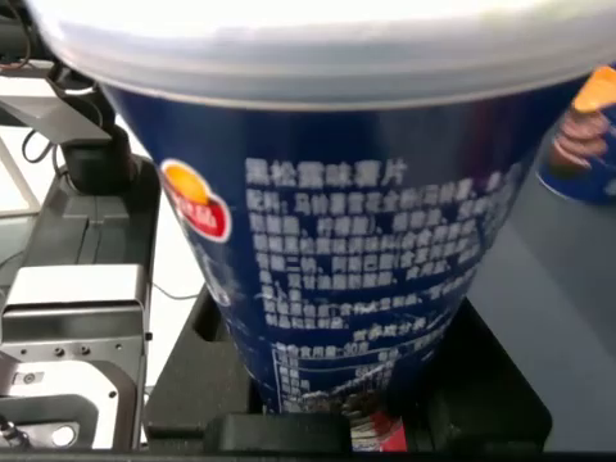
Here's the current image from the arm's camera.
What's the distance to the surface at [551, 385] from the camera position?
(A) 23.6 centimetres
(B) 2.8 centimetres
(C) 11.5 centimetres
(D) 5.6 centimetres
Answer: A
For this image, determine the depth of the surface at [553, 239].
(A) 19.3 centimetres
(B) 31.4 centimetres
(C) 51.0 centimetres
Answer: B
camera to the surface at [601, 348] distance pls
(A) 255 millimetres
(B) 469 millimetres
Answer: A
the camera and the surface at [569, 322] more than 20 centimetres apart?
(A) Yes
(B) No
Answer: A
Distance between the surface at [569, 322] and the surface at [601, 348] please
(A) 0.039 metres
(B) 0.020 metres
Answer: B
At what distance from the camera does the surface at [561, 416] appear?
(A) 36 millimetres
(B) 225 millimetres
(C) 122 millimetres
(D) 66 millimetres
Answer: B
